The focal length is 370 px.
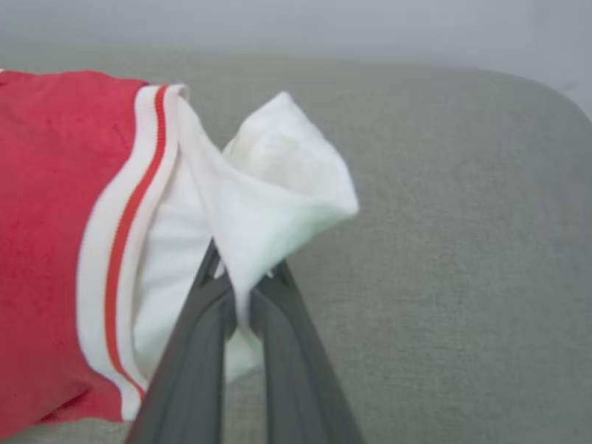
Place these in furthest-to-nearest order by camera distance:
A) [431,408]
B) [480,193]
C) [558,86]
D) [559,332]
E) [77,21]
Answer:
[558,86] > [77,21] > [480,193] > [559,332] > [431,408]

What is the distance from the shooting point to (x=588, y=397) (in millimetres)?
241

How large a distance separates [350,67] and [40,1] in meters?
0.440

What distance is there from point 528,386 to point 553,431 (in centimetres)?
2.7

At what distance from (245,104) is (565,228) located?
27.2 centimetres

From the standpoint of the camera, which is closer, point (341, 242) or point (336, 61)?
point (341, 242)

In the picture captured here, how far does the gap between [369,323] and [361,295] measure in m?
0.018

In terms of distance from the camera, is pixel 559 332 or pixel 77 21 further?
pixel 77 21

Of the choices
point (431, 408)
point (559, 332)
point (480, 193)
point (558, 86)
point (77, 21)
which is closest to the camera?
point (431, 408)

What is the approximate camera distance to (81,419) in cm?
18.9

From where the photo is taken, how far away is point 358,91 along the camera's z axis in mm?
345

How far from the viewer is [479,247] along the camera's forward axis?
0.277m

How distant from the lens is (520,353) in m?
0.246

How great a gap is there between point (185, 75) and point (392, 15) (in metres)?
0.305

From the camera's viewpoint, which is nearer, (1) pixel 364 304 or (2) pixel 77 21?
(1) pixel 364 304

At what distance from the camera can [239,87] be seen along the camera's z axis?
0.326 m

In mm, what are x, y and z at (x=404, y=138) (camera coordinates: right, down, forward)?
(91, -71, 319)

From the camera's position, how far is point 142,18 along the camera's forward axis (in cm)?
46.8

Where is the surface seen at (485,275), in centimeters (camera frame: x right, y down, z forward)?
(12.8, 3.6, 26.8)

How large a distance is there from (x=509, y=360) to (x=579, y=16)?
47.7cm

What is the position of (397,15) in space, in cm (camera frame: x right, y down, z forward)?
(13.2, -27.0, 48.0)

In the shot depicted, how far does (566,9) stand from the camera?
18.72 inches

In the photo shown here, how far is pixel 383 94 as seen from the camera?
1.138 feet
